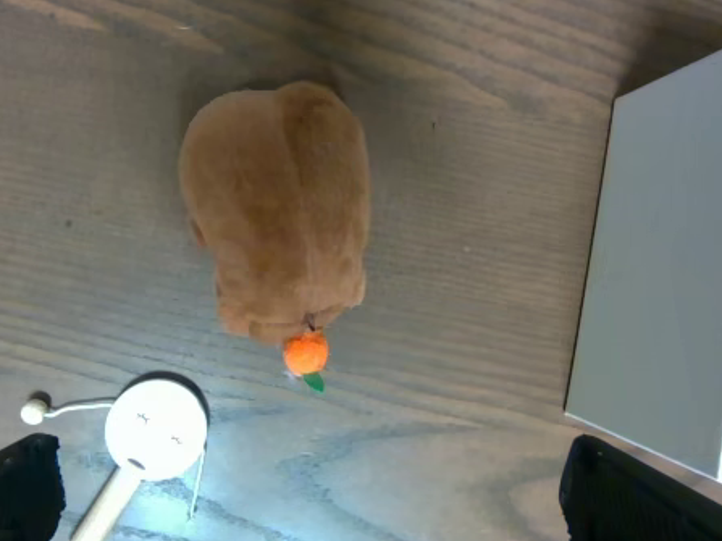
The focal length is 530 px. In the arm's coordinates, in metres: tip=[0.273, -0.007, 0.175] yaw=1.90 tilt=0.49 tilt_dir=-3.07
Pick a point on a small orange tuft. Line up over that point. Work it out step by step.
Small orange tuft: pixel (306, 349)
Going straight down, the gripper lands at: (255, 347)
Error right in the picture ≈ 0.021 m
Error up in the picture ≈ 0.005 m
Picture right, in the arm's axes = (cos(yaw), sin(yaw)) = (cos(1.90), sin(1.90)) = (-0.323, 0.946)
Picture up, in the arm's axes = (-sin(yaw), cos(yaw)) = (-0.946, -0.323)
Move = error right · picture right + error up · picture up = 0.021 · (-0.323, 0.946) + 0.005 · (-0.946, -0.323) = (-0.012, 0.018) m
Goal = tip + move = (0.273, -0.007) + (-0.012, 0.018) = (0.261, 0.011) m
Distance to move = √((-0.012)² + 0.018²) = 0.022 m
Lined up before moving (within 0.02 m)? 0.022 ≥ 0.02, so no
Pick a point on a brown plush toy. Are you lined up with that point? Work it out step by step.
Brown plush toy: pixel (273, 159)
Going straight down, the gripper lands at: (255, 347)
Error right in the picture ≈ 0.003 m
Error up in the picture ≈ 0.080 m
Picture right, in the arm's axes = (cos(yaw), sin(yaw)) = (cos(1.90), sin(1.90)) = (-0.323, 0.946)
Picture up, in the arm's axes = (-sin(yaw), cos(yaw)) = (-0.946, -0.323)
Move = error right · picture right + error up · picture up = 0.003 · (-0.323, 0.946) + 0.080 · (-0.946, -0.323) = (-0.077, -0.023) m
Goal = tip + move = (0.273, -0.007) + (-0.077, -0.023) = (0.196, -0.030) m
Distance to move = √((-0.077)² + (-0.023)²) = 0.080 m
Lined up (within 0.02 m)? 0.080 ≥ 0.02, so no
